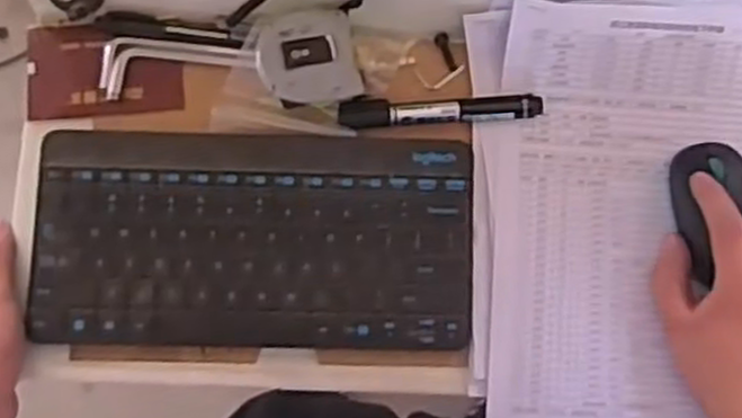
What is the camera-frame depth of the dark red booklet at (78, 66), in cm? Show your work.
Edge pixels: (26, 75), (181, 68)
Physical span parallel to the image plane: about 10.7 cm
Apparent span = sqrt((181 - 26)^2 + (75 - 68)^2) = 155 px
Focal length: about 850 px
Distance from the camera = focal length * physical span / apparent span = 850 * 10.7 / 155 = 58.7 cm
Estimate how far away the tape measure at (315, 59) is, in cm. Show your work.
Edge pixels: (254, 58), (356, 58)
Physical span parallel to the image plane: about 6.8 cm
Apparent span = 356 - 254 = 102 px
Distance from the camera = focal length * physical span / apparent span = 850 * 6.8 / 102 = 56.7 cm
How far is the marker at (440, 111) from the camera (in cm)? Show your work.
Edge pixels: (337, 115), (543, 109)
Physical span parallel to the image plane: about 14.0 cm
Apparent span = sqrt((543 - 337)^2 + (115 - 109)^2) = 206 px
Distance from the camera = focal length * physical span / apparent span = 850 * 14.0 / 206 = 57.8 cm
